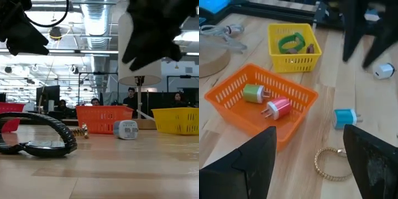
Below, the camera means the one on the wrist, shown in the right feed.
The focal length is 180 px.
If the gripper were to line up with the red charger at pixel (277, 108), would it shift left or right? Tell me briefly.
Easy: left.

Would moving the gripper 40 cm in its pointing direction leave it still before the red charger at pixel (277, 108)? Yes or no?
no

